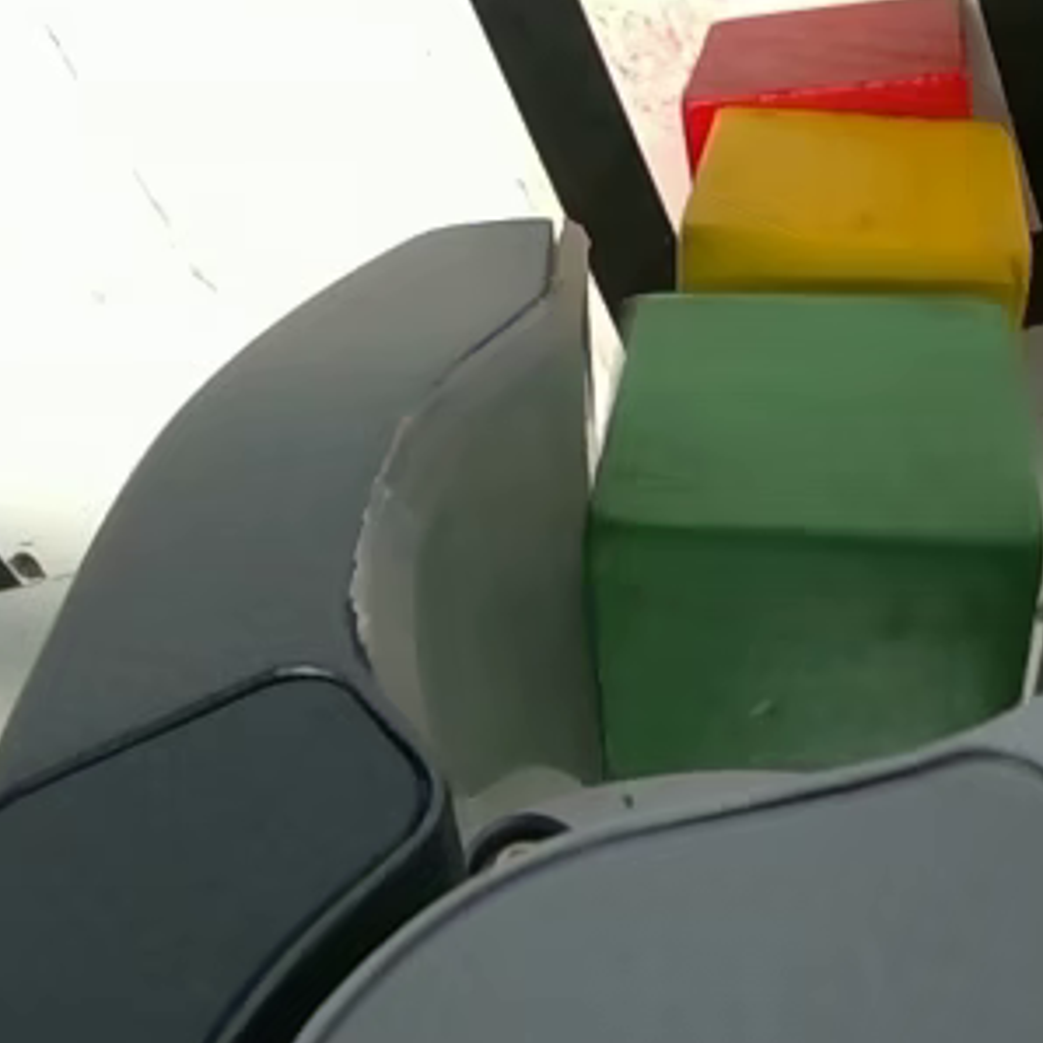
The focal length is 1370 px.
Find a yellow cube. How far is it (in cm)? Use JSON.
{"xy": [810, 201], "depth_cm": 16.7}
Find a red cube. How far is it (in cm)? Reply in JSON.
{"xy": [887, 54], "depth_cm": 19.7}
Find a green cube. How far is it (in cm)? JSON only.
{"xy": [887, 614], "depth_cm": 11.8}
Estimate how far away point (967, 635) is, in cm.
11.8
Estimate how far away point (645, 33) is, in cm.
23.2
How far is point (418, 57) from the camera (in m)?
0.242
